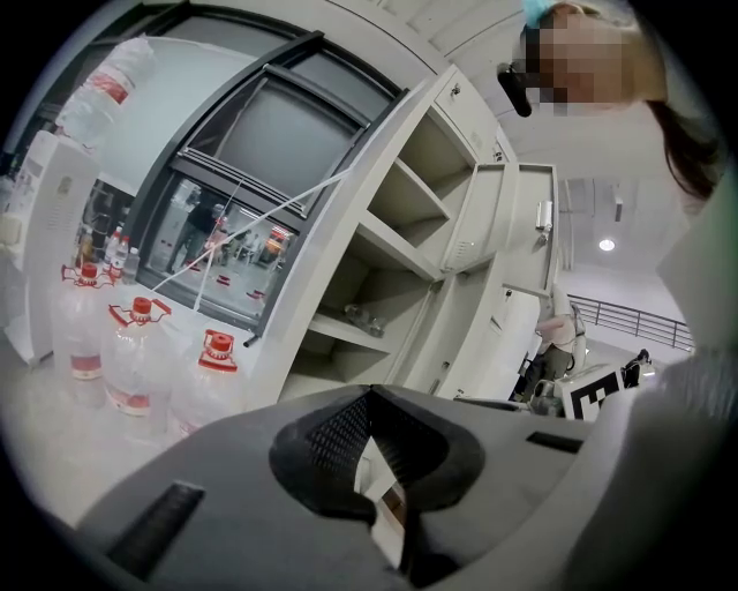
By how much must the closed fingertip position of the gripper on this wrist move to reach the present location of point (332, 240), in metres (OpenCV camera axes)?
(-0.072, -0.147, 0.182)

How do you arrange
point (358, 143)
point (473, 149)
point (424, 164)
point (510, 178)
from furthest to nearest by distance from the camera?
point (358, 143) → point (424, 164) → point (473, 149) → point (510, 178)

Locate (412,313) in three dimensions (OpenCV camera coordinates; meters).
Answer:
(0.120, 0.054, 0.479)

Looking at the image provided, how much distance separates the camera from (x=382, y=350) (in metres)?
0.47

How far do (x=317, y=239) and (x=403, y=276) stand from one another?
0.30m

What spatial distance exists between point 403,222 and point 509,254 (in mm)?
439

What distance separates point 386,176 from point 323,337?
0.68 meters

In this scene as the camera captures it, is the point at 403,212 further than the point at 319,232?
Yes

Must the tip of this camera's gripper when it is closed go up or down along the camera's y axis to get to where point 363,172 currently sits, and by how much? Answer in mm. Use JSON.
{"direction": "up", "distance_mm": 336}

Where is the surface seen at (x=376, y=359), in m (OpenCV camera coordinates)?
(0.022, 0.203, 0.521)

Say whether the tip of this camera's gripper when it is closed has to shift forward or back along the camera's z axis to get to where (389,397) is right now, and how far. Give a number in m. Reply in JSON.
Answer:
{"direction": "back", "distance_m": 0.020}

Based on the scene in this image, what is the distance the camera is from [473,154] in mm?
439

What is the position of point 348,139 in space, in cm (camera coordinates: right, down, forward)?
(-14.6, -109.8, 98.6)

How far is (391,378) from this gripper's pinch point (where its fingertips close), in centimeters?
37.0

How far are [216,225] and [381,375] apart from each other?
43.20 inches

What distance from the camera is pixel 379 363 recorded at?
50.3 centimetres

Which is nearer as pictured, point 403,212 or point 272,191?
point 403,212

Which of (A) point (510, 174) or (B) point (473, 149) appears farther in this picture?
(B) point (473, 149)

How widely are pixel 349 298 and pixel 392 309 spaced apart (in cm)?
27.7

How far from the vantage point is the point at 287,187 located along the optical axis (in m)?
0.90

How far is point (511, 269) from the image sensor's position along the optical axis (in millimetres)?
328

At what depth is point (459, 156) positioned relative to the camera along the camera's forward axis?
0.47 m

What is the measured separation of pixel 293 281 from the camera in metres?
0.49

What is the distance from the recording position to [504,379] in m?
0.77

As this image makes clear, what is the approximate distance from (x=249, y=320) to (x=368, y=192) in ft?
3.13

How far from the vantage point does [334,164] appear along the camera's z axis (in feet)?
2.95

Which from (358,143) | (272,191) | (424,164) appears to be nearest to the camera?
(424,164)
